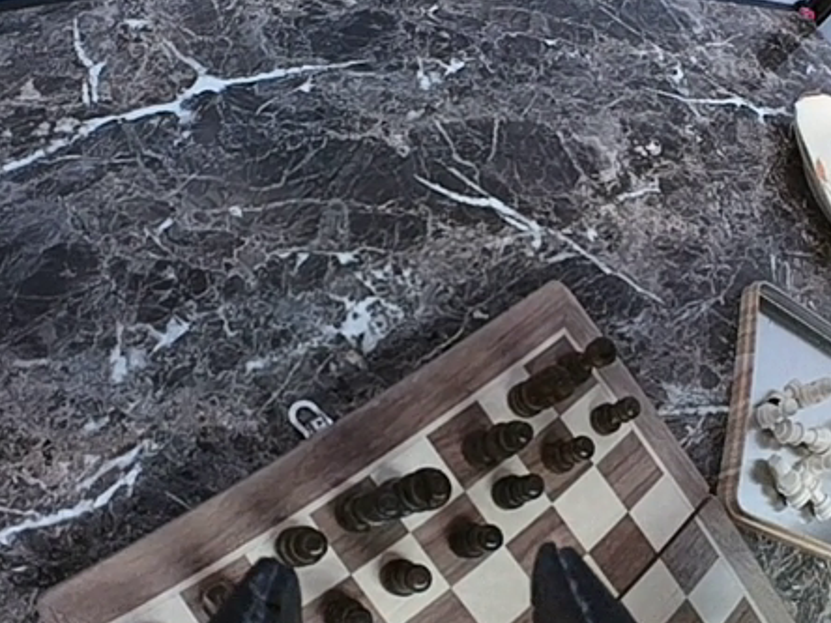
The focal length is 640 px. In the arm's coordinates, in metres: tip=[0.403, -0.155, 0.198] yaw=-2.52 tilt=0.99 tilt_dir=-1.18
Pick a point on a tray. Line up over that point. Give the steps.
Tray: pixel (787, 343)
Spot straight below the gripper: (278, 579)
Error right in the image ≈ 0.340 m
Error up in the image ≈ 0.135 m
Image right, in the arm's axes = (cos(yaw), sin(yaw)) = (cos(-2.52), sin(-2.52)) = (-0.813, -0.582)
Image up, in the arm's axes = (-sin(yaw), cos(yaw)) = (0.582, -0.813)
Move = error right × image right + error up × image up = 0.340 × (-0.813, -0.582) + 0.135 × (0.582, -0.813) = (-0.198, -0.308) m
New position = tip + move = (0.403, -0.155) + (-0.198, -0.308) = (0.205, -0.463) m
Distance to move = √((-0.198)² + (-0.308)²) = 0.366 m
Lined up before moving (within 0.02 m)? 0.366 ≥ 0.02, so no
